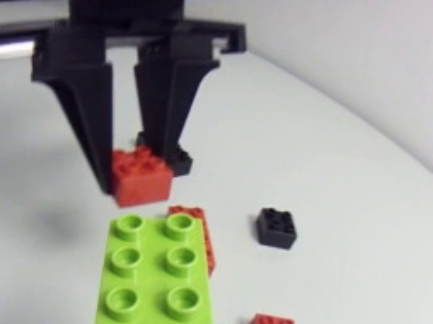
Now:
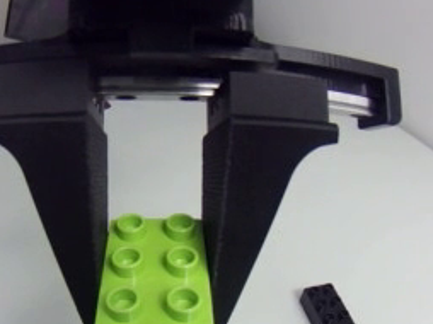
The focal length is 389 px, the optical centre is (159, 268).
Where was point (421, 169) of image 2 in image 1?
[250, 70]
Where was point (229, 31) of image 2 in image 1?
moved
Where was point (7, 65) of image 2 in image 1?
moved
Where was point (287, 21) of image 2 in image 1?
out of view
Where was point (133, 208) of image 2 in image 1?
out of view
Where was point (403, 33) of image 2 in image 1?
out of view
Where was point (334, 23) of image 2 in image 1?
out of view
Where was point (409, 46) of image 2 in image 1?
out of view
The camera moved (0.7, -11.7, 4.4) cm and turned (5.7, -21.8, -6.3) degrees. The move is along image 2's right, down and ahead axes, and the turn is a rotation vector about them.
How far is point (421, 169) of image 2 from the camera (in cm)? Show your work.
In image 1: (250, 70)
Lens distortion: too large to triangulate
Depth ≈ 53.2 cm
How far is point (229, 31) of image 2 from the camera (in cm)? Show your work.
In image 1: it moved, so can't triangulate
Depth ≈ 8.7 cm
